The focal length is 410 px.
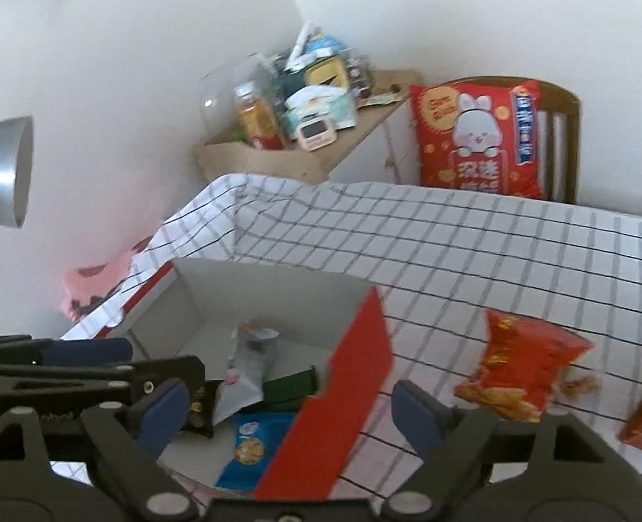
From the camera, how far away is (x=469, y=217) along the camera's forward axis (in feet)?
1.866

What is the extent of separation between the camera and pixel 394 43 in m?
1.097

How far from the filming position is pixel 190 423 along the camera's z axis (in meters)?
0.379

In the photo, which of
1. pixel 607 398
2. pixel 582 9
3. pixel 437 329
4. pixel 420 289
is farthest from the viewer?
pixel 582 9

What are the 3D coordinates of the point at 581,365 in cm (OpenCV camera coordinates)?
(25.6, 9.6, 33.2)

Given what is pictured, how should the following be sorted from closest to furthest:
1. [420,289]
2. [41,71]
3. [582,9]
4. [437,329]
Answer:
[437,329] → [420,289] → [41,71] → [582,9]

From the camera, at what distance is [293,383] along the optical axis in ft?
1.336

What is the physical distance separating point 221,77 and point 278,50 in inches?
13.87

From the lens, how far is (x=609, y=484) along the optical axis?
51 millimetres

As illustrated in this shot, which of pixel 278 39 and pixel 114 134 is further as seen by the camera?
pixel 278 39

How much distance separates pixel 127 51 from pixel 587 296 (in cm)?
93.4

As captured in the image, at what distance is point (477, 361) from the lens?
1.251ft

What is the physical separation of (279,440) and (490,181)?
3.020 ft

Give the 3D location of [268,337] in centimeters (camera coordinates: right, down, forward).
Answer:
(-5.6, 8.2, 43.6)

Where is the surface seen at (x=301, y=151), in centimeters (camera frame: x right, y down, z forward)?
(-3.5, -21.1, 77.2)

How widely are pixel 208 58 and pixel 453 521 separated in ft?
3.490

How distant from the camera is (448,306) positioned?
1.476 ft

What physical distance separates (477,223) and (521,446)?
1.698 ft

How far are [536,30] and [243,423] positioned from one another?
1.114 m

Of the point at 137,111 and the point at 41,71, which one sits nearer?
the point at 41,71

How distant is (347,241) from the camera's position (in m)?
0.607

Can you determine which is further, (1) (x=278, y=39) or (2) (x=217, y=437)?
(1) (x=278, y=39)

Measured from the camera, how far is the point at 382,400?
377 millimetres
